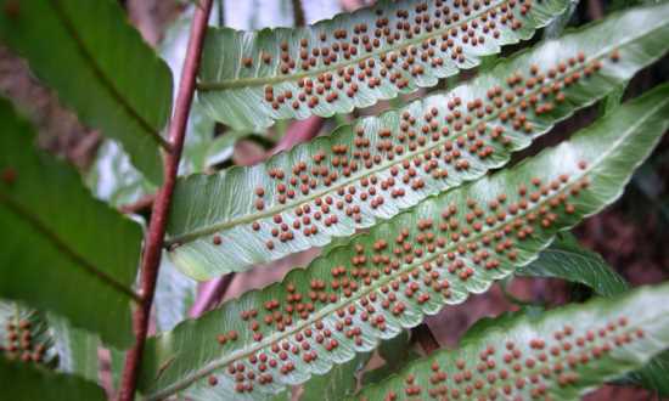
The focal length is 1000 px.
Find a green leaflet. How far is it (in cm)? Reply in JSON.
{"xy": [575, 266], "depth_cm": 28.2}
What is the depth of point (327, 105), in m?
0.268
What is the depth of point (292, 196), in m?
0.263
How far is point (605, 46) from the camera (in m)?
0.247
